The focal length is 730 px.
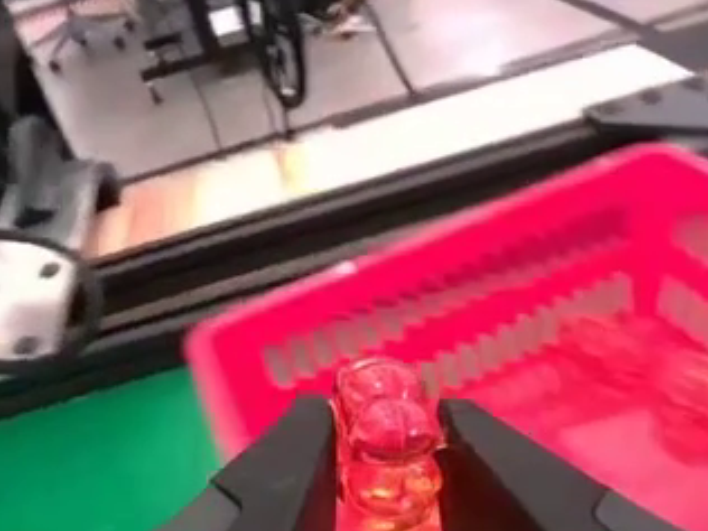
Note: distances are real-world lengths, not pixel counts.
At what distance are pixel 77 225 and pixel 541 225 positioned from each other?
0.711 feet

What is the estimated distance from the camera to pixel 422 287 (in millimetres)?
225

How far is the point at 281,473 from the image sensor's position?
0.251 feet

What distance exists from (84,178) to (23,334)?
0.380 ft

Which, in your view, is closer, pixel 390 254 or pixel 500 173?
pixel 390 254

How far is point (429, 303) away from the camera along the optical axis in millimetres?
227

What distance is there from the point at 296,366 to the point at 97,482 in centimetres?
9.0

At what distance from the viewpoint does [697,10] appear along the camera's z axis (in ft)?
9.012

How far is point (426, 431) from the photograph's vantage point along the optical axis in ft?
0.322

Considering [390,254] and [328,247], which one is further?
[328,247]

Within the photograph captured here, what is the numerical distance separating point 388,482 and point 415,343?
0.446ft

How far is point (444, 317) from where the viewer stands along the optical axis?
0.231 m

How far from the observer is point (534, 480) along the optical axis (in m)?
0.075

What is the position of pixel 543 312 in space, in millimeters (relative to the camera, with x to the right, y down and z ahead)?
(63, 16, 245)

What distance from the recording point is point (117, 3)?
325.4cm

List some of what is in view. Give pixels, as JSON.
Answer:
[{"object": "small clear orange pumpkin trinket", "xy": [382, 444]}]

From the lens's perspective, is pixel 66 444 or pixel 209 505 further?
pixel 66 444

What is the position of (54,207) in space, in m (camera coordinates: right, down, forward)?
(-0.146, -0.028, 0.348)
